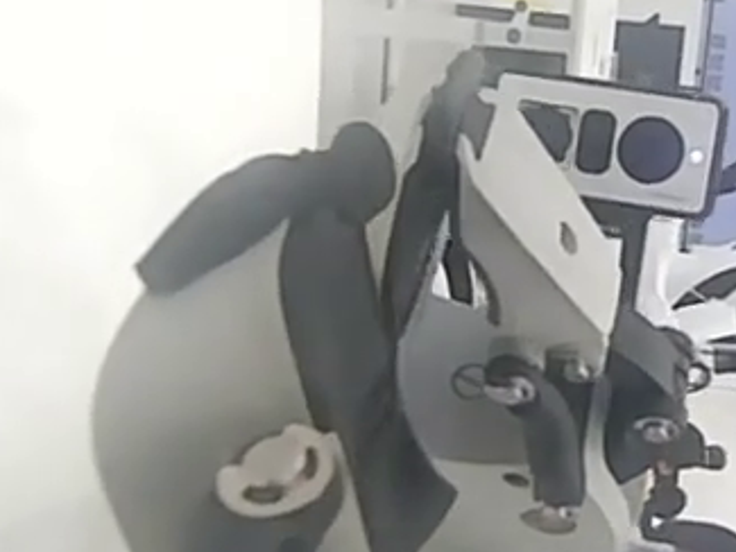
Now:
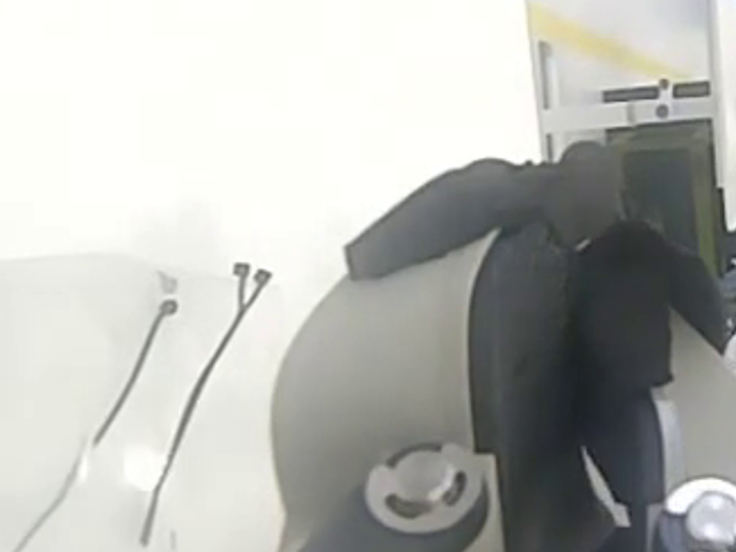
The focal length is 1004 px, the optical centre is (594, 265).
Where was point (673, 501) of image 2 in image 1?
moved
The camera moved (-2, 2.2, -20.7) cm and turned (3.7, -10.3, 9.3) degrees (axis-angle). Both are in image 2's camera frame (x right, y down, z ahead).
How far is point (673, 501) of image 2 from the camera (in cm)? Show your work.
Same point in image 1: it moved, so can't triangulate
Estimated depth ~ 9.2 cm
